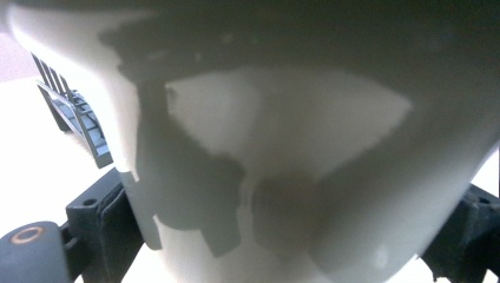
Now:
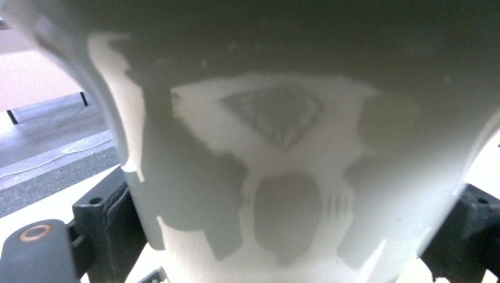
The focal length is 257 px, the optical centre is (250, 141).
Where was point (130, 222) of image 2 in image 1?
on the gripper
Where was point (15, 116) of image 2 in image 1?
out of view
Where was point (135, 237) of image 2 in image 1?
on the gripper
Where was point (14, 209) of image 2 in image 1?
out of view
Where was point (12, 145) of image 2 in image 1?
out of view
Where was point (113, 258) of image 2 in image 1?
on the gripper
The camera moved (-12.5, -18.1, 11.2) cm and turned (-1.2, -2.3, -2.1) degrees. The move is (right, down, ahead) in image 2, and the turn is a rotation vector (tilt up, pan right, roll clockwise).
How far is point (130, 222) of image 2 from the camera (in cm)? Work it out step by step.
Match in image 1: it moves with the camera, so can't triangulate
Depth by eye ≈ 7.1 cm
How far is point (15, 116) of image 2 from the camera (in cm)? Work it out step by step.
Match in image 1: out of view, so can't triangulate
Depth by eye ≈ 178.9 cm
